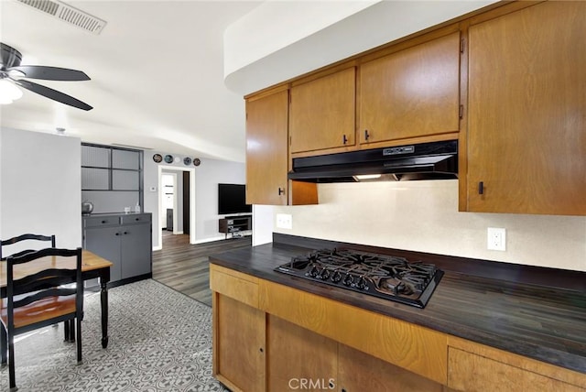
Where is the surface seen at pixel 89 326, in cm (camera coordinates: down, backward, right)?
(137, -265, -214)

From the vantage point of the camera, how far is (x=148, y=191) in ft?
18.9

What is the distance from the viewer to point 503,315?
962 mm

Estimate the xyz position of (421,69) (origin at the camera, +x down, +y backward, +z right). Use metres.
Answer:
(-0.64, -1.27, 0.65)

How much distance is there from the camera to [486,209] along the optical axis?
44.3 inches

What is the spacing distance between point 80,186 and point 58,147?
57 cm

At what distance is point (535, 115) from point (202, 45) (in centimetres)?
208

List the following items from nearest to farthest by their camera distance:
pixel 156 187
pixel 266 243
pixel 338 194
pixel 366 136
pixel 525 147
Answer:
pixel 525 147 → pixel 366 136 → pixel 338 194 → pixel 266 243 → pixel 156 187

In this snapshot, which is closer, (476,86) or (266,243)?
(476,86)

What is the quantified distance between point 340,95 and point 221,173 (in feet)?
20.8

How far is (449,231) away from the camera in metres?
1.48

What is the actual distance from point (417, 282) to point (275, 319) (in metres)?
0.83

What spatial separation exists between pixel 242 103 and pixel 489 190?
8.98ft

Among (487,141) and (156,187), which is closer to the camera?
(487,141)

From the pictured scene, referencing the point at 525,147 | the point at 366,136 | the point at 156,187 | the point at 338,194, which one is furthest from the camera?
the point at 156,187

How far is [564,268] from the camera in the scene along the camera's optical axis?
3.91 ft

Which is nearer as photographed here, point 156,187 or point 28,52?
point 28,52

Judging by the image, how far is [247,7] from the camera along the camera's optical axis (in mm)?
1589

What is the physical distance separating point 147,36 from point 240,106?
4.89 ft

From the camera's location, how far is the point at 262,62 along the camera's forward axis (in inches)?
61.8

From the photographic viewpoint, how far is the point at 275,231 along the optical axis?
231cm

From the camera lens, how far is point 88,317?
2.84m

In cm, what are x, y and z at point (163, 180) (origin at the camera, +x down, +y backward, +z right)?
(-58, -970, -499)
